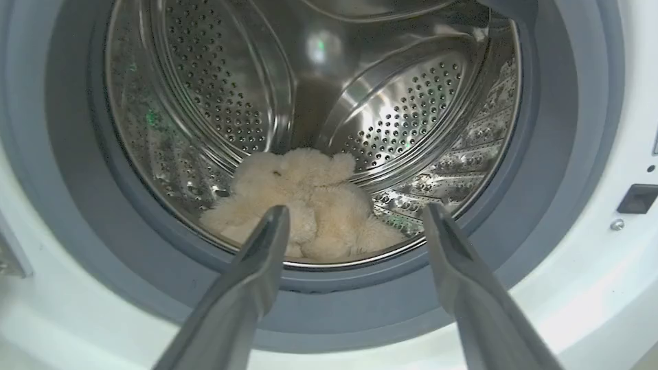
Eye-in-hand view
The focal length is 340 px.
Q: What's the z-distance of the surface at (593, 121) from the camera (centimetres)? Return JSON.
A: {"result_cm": 16.8}
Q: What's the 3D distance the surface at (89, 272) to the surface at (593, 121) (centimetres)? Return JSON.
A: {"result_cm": 32.6}
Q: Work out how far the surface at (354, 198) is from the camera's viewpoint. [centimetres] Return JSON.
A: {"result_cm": 45.6}
